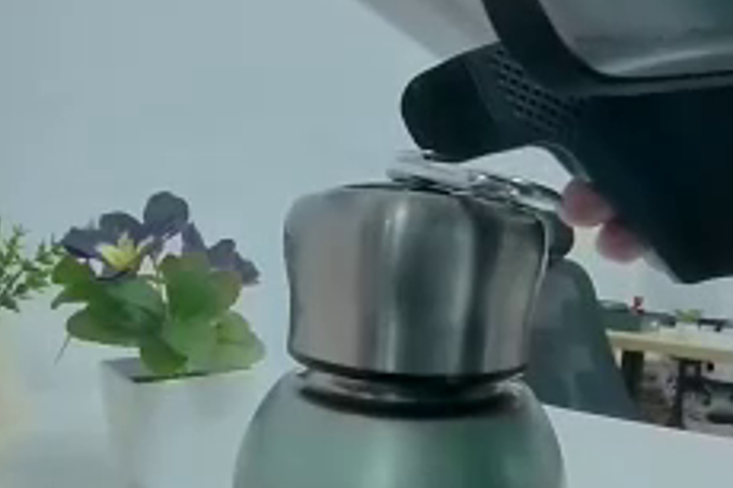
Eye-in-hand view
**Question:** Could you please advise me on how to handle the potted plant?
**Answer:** Hold it gently by the pot

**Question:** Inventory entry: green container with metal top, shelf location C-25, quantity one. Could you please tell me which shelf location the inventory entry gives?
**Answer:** The shelf location given is C-25.

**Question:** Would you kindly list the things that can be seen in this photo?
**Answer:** There is a green container with a shiny metal top, a potted plant with purple flowers, some other greenery, a dark device, fingertips and a table in the background.

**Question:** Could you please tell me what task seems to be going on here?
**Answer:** Handling the top of a container

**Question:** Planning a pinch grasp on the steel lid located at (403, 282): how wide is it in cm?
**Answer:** 2.9 cm.

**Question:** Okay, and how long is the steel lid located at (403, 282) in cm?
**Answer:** 4.2 cm.

